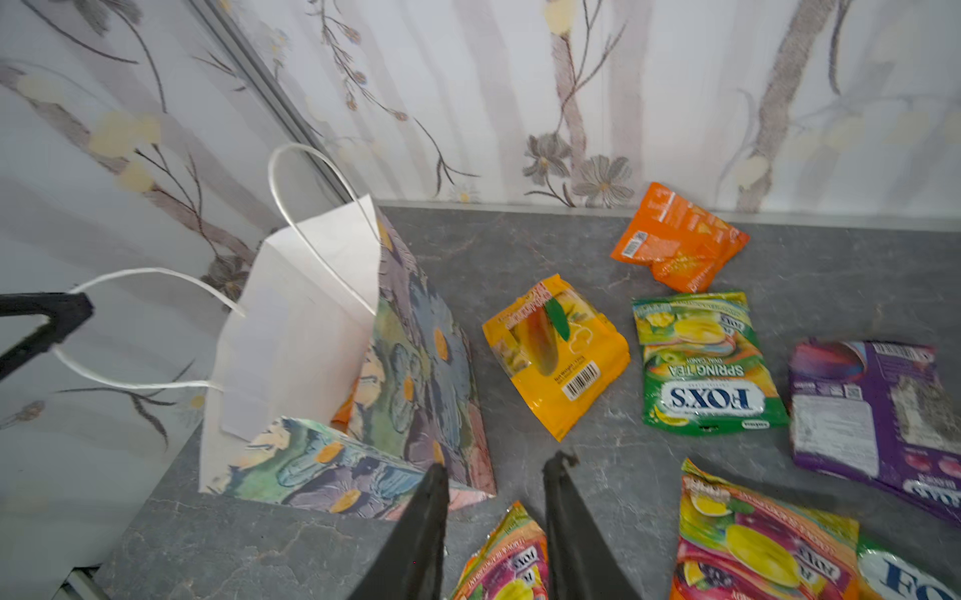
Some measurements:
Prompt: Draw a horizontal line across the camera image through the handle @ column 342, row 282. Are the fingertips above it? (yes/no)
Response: No.

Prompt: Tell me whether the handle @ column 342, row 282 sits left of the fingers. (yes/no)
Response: yes

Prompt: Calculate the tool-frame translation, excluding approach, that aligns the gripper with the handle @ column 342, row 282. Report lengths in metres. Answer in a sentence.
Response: In the gripper's frame, pointing the fingers straight at the handle @ column 342, row 282 calls for a shift of 0.154 metres to the left and 0.060 metres down.

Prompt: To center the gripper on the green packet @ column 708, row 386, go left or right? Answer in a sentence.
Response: The side of the gripper that the green packet @ column 708, row 386 is on is the right.

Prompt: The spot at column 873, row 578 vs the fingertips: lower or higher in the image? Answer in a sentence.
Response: The spot at column 873, row 578 is lower in the image.

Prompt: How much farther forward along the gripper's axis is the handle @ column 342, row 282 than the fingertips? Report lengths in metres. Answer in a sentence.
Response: Projected onto the approach axis, the distance from the fingertips to the handle @ column 342, row 282 comes to 0.254 metres.

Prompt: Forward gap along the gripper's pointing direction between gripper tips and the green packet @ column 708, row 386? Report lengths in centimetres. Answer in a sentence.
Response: To be level with the green packet @ column 708, row 386, the gripper must still advance 22.9 centimetres.

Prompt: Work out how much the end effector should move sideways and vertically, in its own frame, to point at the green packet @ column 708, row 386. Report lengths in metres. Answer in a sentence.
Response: To center the green packet @ column 708, row 386 on the tool axis, the gripper moves 0.239 metres to the right and 0.165 metres down.

